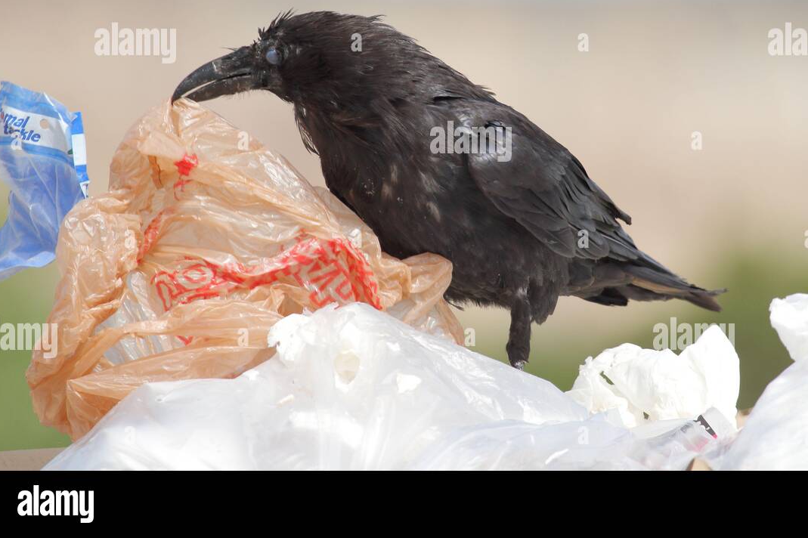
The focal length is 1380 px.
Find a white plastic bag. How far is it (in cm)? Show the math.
Position in the image: (372, 411)
Edge pixels: (52, 460), (710, 436)
Size in pixels = √((710 - 52)² + (460 - 436)²) = 658 px
True size ≈ 43.5 cm
Distance from the camera = focal length · true size / size in pixels = 1380 · 43.5 / 658 = 91.2 cm
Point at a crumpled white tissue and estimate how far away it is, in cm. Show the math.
Position in the image: (663, 381)
Edge pixels: (566, 394), (739, 374)
Size in pixels = √((739 - 566)² + (394 - 374)²) = 174 px
True size ≈ 13.7 cm
Distance from the camera = focal length · true size / size in pixels = 1380 · 13.7 / 174 = 108.7 cm
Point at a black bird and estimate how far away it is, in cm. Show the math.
Position in the image: (444, 172)
Edge pixels: (255, 43), (716, 306)
Size in pixels = √((716 - 255)² + (306 - 43)²) = 531 px
True size ≈ 45.2 cm
Distance from the camera = focal length · true size / size in pixels = 1380 · 45.2 / 531 = 117.5 cm
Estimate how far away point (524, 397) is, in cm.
96.2
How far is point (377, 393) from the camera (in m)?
0.920
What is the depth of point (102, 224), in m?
1.011
